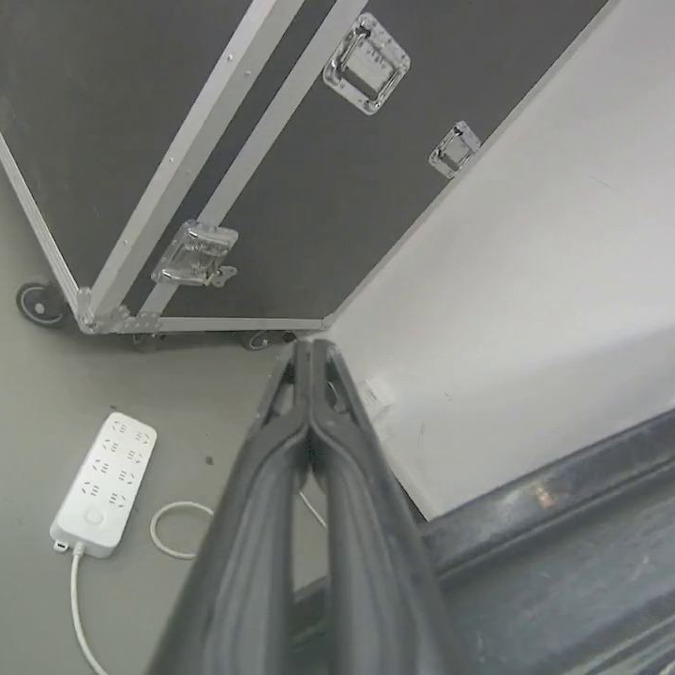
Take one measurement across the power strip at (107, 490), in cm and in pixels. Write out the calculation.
Real span: about 10.0 cm
Endpoints: (76, 475), (133, 504)
Apparent span = sqrt((133 - 76)^2 + (504 - 475)^2) = 64 px
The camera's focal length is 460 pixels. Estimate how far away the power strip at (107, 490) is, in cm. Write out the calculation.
Depth = focal length * real span / apparent span = 460 * 10.0 / 64 = 71.9 cm
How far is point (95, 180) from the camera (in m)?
0.83
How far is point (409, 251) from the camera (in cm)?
127.0
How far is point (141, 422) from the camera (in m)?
0.90
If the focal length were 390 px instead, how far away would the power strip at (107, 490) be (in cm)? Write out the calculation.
Depth = focal length * real span / apparent span = 390 * 10.0 / 64 = 60.9 cm
